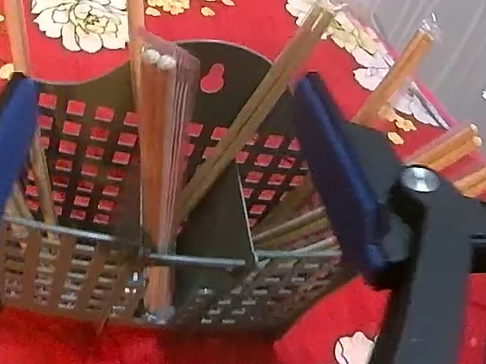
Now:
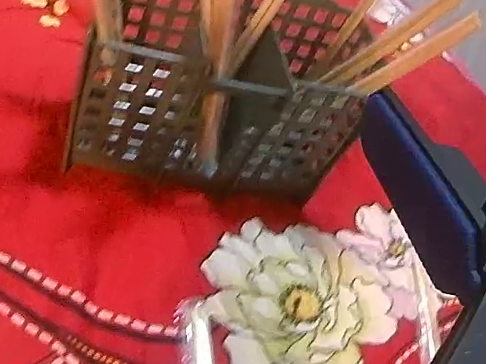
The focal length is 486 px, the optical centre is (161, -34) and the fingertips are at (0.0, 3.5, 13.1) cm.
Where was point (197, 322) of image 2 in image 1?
out of view
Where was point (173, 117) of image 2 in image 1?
[108, 282]
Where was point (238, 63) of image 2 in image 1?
[189, 209]
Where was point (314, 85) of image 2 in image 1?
[280, 253]
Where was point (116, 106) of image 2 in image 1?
[39, 270]
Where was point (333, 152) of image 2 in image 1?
[310, 299]
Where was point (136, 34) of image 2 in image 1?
[70, 166]
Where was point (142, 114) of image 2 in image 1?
[71, 277]
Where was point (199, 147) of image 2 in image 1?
[145, 301]
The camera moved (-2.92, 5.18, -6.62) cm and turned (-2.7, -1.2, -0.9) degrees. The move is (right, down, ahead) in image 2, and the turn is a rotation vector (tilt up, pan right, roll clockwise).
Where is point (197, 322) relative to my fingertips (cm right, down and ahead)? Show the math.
In image 1: out of view, so can't triangulate
Depth ≈ 20.3 cm
Right of the camera ≈ 1.9 cm
Down from the camera ≈ 18.7 cm
From the fingertips = (right, down, depth) − fingertips = (1.9, 18.7, 20.3) − (0.0, 3.5, 13.1) = (1.9, 15.2, 7.2) cm
Between the fingers? no
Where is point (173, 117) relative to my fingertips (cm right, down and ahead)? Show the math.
In image 1: (108, 282)
Lens distortion: too large to triangulate
Depth ≈ 26.1 cm
Right of the camera ≈ 0.7 cm
Down from the camera ≈ 8.4 cm
From the fingertips = (right, down, depth) − fingertips = (0.7, 8.4, 26.1) − (0.0, 3.5, 13.1) = (0.7, 4.9, 13.0) cm
Between the fingers? no
